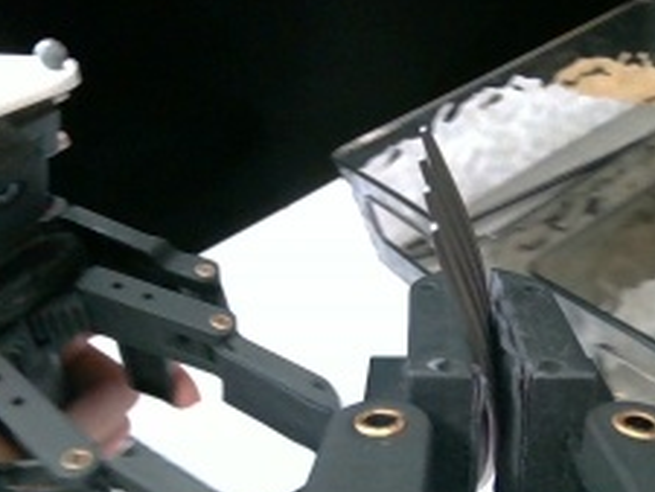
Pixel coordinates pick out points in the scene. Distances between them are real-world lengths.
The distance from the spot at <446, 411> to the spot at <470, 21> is 121 cm.
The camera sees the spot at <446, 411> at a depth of 8 cm.
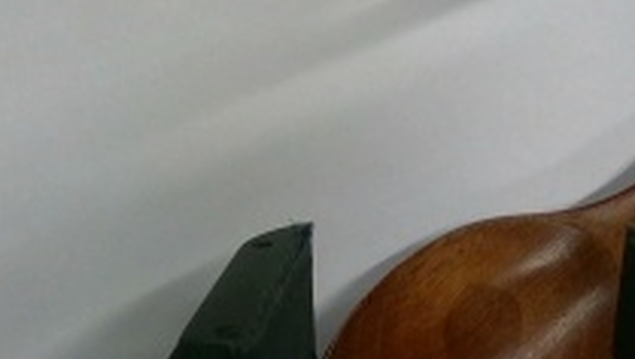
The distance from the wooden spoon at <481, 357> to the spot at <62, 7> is 11 cm.
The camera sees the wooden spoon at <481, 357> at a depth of 9 cm.
